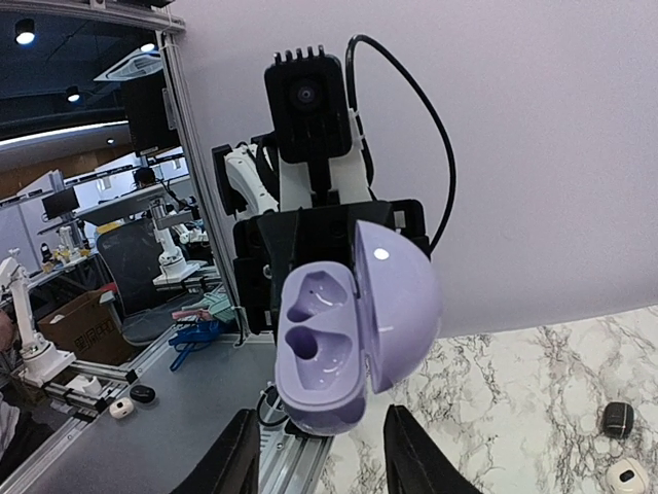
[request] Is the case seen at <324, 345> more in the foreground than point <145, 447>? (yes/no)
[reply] Yes.
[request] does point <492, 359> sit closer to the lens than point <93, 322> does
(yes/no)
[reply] Yes.
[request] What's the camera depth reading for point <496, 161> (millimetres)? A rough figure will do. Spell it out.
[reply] Five hundred fifty-nine millimetres.
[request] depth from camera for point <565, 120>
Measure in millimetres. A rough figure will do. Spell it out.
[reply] Four hundred ninety-five millimetres.
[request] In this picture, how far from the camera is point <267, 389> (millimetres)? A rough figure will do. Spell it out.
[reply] Five hundred ninety-one millimetres.
